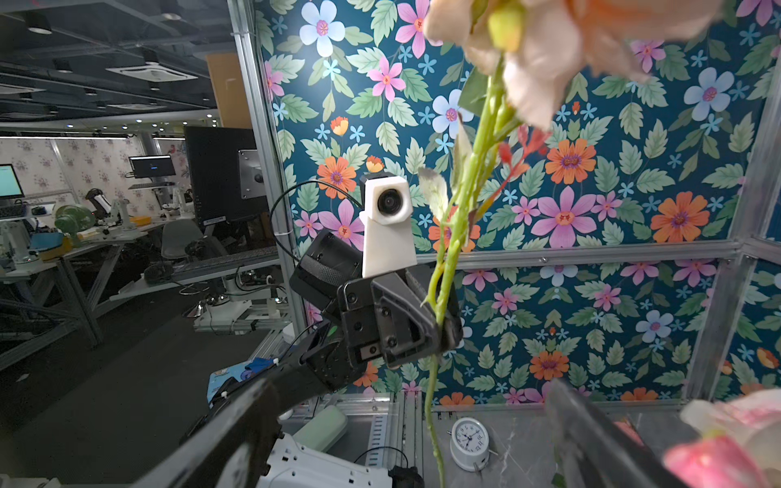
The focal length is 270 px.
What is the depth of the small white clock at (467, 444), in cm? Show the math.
Physical size ≈ 8.3 cm
Edges: (450, 445), (488, 443)
Size in pixels = √((488 - 450)² + (445 - 443)²) = 38 px
Depth = focal length × physical size / size in pixels = 270 × 8.3 / 38 = 59.0 cm
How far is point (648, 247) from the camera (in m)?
0.61
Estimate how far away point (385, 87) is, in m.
0.56
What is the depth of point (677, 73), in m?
0.53
